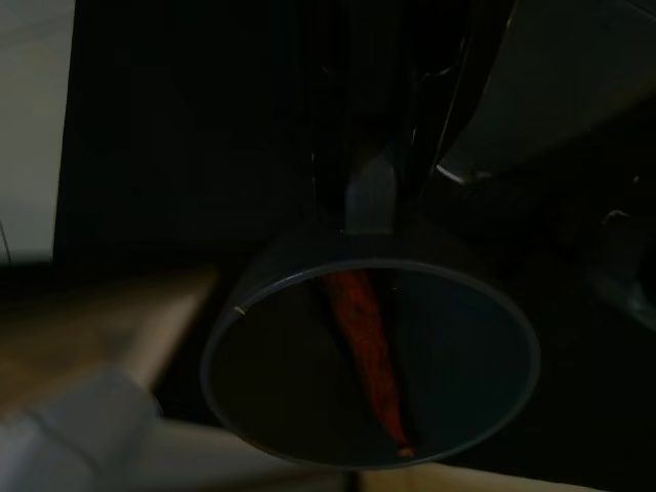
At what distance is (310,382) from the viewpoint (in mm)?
155

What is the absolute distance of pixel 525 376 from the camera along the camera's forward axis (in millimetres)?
108

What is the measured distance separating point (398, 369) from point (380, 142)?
98 mm

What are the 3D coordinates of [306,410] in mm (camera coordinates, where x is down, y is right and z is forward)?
(55, -8, 147)

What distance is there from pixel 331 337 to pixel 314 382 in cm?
1.9

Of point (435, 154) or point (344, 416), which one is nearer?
point (435, 154)

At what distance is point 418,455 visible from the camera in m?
0.133

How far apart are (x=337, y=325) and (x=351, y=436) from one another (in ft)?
0.129

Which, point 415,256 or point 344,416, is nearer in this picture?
point 415,256

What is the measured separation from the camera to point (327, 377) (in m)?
0.159

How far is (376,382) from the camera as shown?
14.4 centimetres

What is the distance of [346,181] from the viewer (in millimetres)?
79

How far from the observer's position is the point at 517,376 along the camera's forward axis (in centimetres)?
11.2

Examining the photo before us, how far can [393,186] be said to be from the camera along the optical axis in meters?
0.079

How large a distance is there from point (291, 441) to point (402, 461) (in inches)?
1.47

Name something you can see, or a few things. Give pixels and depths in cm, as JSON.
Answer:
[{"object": "carrot", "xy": [367, 337], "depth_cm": 14.1}]

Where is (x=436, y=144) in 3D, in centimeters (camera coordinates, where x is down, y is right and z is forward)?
(-2.0, 2.0, 7.4)
